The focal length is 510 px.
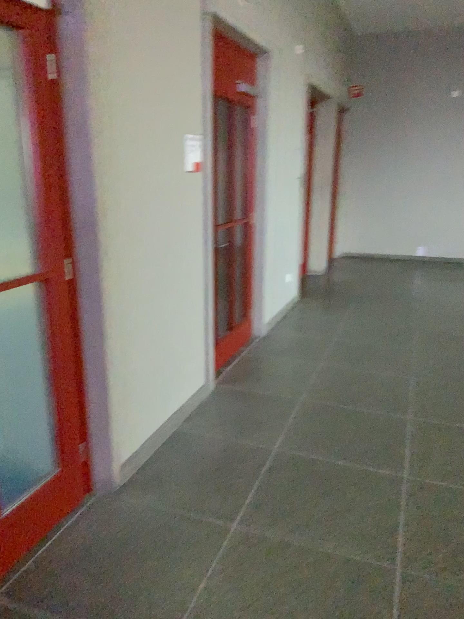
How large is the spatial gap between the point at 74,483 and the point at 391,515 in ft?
4.78

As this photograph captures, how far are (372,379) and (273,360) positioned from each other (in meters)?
0.82

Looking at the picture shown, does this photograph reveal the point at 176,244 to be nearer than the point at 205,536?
No

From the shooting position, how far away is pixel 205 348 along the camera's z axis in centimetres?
364

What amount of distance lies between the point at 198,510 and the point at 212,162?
227 centimetres

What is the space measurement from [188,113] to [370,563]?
99.7 inches

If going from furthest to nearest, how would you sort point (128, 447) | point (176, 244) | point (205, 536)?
point (176, 244) → point (128, 447) → point (205, 536)

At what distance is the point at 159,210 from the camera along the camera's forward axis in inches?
111

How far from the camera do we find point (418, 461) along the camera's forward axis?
9.05 feet

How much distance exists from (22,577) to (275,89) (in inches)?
167

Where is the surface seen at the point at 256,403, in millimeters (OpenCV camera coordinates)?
(170, 681, 3457)

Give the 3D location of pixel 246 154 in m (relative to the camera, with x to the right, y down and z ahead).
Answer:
(0.13, -1.24, 4.30)

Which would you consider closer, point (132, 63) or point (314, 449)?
point (132, 63)

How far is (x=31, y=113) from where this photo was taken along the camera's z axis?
1.89 metres

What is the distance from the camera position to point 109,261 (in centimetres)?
238

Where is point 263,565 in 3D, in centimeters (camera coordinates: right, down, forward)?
(13, 104, 203)

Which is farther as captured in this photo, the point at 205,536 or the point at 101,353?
the point at 101,353

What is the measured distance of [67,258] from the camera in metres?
2.15

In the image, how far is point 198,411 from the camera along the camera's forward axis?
335 centimetres

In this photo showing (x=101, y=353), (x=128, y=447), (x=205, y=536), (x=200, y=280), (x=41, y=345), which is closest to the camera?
(x=41, y=345)

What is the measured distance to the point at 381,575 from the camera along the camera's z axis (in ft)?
6.52

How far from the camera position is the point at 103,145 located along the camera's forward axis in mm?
2256

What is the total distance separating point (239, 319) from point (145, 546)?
2566 mm
